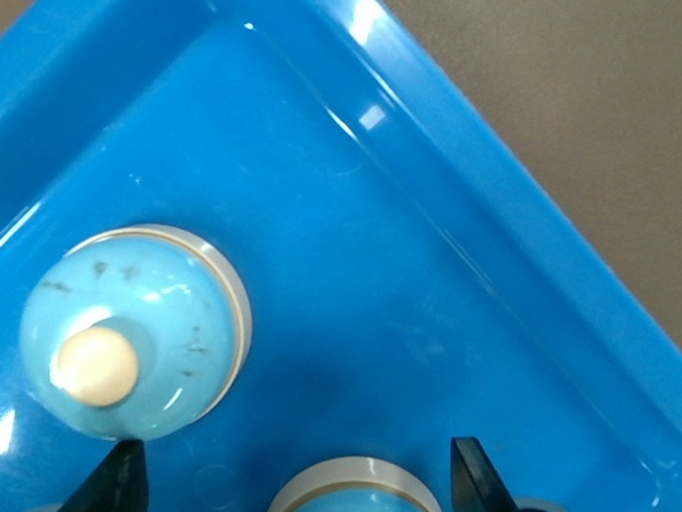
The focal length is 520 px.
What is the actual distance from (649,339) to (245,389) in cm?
12.0

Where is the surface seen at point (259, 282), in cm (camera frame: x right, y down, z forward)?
(-2.6, 0.8, 16.6)

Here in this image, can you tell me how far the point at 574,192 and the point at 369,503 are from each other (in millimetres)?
116

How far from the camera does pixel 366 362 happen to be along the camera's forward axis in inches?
6.68

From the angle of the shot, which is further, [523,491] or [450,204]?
[523,491]

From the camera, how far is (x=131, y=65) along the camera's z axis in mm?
147

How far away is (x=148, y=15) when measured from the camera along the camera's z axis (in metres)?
0.137

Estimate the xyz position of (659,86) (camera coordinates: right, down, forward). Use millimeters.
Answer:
(101, -53, 164)

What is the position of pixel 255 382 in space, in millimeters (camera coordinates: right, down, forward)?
(-28, 42, 170)

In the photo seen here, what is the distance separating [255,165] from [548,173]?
93 mm

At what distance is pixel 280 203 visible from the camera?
16.3cm

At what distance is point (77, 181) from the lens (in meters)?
0.161

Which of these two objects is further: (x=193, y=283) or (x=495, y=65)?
(x=495, y=65)

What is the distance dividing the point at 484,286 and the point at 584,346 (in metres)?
0.034

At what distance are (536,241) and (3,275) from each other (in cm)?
16.3

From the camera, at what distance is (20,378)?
168 mm

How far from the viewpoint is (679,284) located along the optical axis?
171 mm

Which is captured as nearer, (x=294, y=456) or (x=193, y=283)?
(x=193, y=283)

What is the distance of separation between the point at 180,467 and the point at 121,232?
0.082 meters

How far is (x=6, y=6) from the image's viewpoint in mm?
158

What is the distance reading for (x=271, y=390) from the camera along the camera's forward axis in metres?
0.170
